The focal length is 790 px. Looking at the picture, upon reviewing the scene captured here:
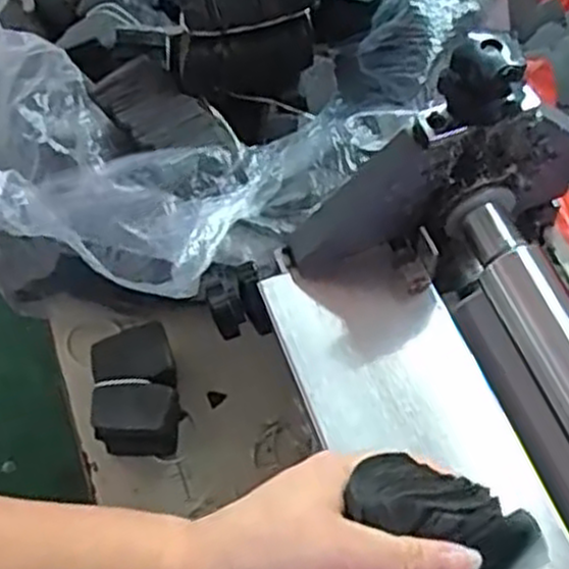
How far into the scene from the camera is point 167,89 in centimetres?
55.5

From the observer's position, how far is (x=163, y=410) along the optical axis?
57.0 centimetres

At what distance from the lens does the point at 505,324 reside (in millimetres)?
467

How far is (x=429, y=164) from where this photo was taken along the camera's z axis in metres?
0.440

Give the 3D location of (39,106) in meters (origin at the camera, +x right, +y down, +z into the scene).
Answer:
(-0.176, -0.129, 0.576)

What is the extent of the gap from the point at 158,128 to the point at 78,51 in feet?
0.490

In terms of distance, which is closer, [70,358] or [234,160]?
[234,160]

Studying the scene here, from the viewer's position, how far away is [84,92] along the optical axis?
1.876 ft

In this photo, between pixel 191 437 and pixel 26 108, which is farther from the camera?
pixel 191 437

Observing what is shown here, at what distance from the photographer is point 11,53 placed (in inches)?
23.18

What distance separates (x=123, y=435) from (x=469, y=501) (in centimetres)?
28.8

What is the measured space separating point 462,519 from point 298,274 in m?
0.196

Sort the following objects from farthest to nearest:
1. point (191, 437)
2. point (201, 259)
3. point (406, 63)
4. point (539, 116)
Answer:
point (191, 437), point (406, 63), point (201, 259), point (539, 116)

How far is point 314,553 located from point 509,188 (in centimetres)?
25.5

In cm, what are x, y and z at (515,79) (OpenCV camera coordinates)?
(11.9, -10.5, 39.2)

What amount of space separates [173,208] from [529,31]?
1.436 feet

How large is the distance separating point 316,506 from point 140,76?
342 millimetres

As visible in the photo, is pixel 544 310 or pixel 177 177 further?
pixel 177 177

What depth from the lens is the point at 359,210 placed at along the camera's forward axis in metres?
0.464

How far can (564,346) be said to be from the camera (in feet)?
1.475

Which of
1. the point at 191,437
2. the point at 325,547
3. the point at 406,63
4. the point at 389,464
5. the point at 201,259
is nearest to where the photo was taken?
the point at 325,547

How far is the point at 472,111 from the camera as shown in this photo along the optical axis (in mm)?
410

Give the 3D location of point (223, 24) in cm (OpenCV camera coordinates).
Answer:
(-4.2, -18.0, 54.2)
